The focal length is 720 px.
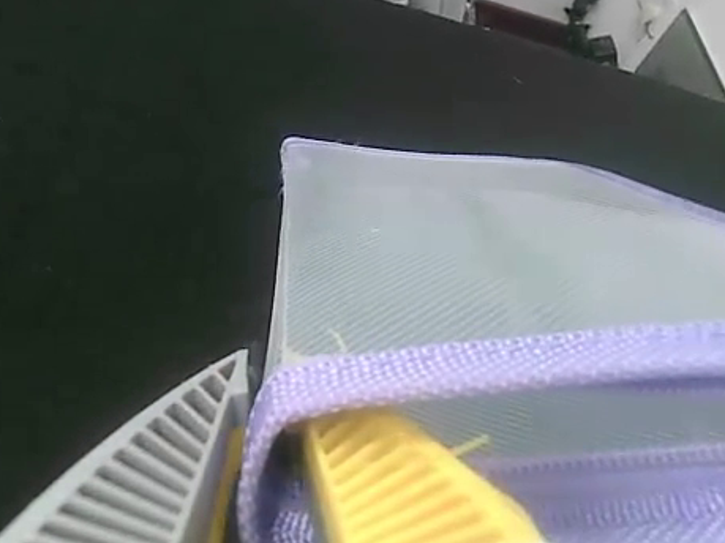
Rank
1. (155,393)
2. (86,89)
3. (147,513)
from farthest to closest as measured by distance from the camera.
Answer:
(86,89)
(155,393)
(147,513)

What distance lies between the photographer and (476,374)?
4.38 inches

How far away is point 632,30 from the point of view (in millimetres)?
1576

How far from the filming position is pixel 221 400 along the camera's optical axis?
11.3cm

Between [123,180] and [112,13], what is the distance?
0.103 m

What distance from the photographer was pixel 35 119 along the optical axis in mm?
280

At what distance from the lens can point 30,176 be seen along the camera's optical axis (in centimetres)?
26.3

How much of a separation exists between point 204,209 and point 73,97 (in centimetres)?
7.7

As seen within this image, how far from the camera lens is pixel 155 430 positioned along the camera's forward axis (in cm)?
10.2

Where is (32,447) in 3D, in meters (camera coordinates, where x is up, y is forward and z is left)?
(-0.051, 0.210, 0.096)

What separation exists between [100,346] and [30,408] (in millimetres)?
28

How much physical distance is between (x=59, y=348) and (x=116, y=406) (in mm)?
27

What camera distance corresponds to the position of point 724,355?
0.386 feet

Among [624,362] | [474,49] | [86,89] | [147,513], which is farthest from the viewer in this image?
[474,49]

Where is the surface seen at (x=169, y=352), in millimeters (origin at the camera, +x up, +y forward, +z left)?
(-27, 238, 64)

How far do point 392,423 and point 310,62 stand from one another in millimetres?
272

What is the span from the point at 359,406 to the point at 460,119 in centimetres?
26.5

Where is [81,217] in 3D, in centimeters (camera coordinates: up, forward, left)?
(2.0, 25.9, 10.3)

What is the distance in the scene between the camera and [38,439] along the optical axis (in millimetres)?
211

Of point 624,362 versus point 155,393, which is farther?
point 155,393

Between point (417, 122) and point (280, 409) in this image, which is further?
point (417, 122)

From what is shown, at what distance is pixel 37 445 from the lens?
210 mm
